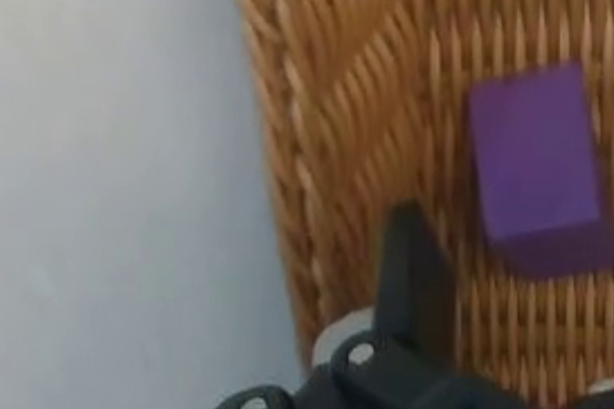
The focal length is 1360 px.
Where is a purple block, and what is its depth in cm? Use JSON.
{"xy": [547, 223], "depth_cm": 33.9}
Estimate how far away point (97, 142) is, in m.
0.381
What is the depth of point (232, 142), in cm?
37.8
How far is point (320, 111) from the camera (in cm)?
31.0
